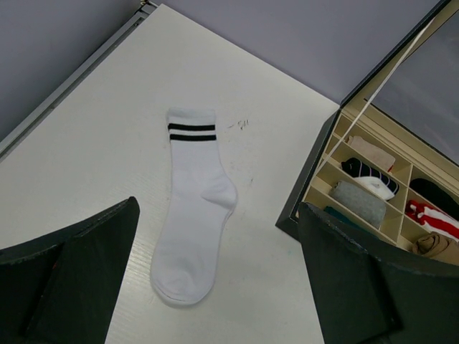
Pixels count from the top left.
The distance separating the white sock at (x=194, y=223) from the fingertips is 0.238 m.
